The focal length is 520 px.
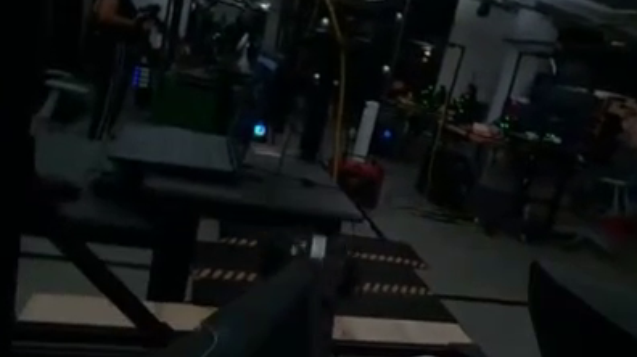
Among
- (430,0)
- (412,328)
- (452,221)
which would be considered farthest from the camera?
(430,0)

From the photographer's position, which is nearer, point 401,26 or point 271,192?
point 271,192

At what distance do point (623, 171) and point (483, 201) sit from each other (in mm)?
1444

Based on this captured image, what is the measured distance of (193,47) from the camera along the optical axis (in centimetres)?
416.4

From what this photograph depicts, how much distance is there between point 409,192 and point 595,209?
1.892m

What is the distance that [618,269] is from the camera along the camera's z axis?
4.271m

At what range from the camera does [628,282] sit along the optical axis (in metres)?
3.997

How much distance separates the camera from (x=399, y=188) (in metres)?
5.386

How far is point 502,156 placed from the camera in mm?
4929

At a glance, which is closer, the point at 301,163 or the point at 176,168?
the point at 176,168

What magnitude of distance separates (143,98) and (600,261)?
4027 millimetres

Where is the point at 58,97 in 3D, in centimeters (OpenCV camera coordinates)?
(-171.4, -53.8, 369.8)

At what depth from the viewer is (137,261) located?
7.967 ft

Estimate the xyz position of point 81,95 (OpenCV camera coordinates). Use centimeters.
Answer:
(-161.3, -56.6, 380.0)

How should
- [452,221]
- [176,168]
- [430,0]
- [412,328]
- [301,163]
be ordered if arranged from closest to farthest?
[412,328]
[176,168]
[301,163]
[452,221]
[430,0]

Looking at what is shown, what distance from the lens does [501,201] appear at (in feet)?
15.955

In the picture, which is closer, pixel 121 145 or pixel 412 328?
pixel 412 328

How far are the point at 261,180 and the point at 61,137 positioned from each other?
593mm

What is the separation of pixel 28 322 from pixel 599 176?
5.212 meters

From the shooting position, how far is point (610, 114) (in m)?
4.842

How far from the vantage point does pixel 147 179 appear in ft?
3.458

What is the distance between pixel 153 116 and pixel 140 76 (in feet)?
1.188

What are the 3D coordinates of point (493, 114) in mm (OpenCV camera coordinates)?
(1843, -668, 5364)
